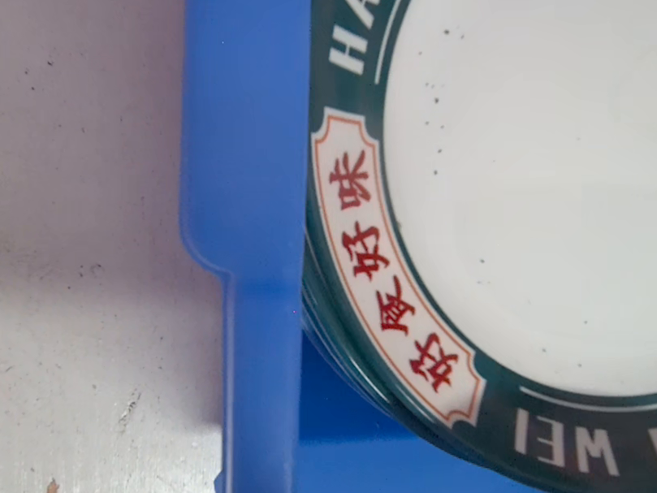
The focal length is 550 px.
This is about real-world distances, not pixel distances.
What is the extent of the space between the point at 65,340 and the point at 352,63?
0.381 ft

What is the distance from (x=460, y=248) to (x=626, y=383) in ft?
0.214

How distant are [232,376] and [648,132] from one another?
0.144m

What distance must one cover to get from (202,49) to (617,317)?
14.4 centimetres

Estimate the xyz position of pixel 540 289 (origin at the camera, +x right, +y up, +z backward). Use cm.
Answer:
(6.1, -1.3, -16.7)

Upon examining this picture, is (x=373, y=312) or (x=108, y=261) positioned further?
(x=108, y=261)

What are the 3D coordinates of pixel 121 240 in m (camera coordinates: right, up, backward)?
(-0.067, 0.002, -0.170)

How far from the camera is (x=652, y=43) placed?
0.169 meters

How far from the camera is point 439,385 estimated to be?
0.153m

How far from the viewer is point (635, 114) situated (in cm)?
16.9

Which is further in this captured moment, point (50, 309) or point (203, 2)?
point (50, 309)

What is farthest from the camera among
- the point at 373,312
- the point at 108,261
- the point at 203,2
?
the point at 108,261

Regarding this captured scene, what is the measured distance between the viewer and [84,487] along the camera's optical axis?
0.548 ft

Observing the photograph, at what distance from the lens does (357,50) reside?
146mm

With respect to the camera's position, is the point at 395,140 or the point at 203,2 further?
the point at 395,140

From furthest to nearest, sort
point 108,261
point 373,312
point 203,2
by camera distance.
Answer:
point 108,261 → point 373,312 → point 203,2

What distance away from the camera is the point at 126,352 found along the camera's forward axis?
6.74 inches

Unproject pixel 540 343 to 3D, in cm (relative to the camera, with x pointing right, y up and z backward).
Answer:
(6.1, -2.8, -16.7)

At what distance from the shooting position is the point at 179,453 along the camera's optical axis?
17.8cm

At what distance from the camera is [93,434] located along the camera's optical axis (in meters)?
0.168

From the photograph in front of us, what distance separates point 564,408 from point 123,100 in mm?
160

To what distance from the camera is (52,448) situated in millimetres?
164

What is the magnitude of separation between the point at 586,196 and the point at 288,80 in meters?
0.113
